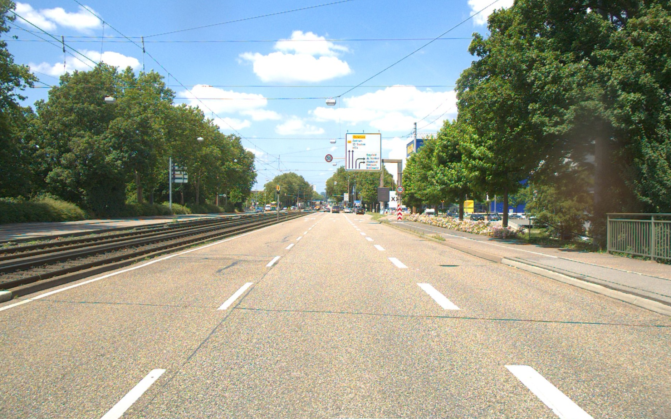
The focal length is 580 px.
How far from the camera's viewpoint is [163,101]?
66.8 meters

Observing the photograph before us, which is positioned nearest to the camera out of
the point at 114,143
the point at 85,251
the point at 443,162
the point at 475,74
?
the point at 85,251

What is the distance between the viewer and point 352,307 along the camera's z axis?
8146 mm

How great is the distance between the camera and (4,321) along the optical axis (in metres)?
6.93

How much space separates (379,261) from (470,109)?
10993mm

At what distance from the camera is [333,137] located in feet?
214

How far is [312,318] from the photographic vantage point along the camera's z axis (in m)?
7.44

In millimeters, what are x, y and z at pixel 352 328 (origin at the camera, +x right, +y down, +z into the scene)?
(201, 1336, 6798)

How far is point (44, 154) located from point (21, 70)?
58.5ft

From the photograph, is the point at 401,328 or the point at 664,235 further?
the point at 664,235

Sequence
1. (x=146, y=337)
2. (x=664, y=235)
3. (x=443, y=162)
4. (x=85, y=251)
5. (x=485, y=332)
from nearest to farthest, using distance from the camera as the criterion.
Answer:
1. (x=146, y=337)
2. (x=485, y=332)
3. (x=664, y=235)
4. (x=85, y=251)
5. (x=443, y=162)

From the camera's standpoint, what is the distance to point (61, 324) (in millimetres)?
6918

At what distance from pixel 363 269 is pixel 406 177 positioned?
172ft

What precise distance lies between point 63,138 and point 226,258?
43796mm

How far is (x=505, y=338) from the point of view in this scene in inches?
254

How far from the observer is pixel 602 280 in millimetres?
10539

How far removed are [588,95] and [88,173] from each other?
47.3 m

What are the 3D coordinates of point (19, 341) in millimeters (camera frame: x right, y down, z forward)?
(-3284, 1314, 6064)

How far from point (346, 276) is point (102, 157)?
47811 millimetres

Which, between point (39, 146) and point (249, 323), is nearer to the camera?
point (249, 323)

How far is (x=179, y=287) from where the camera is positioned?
9941 mm

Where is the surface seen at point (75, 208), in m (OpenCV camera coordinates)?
(-22.19, -0.08, 49.58)

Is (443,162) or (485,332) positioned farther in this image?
(443,162)
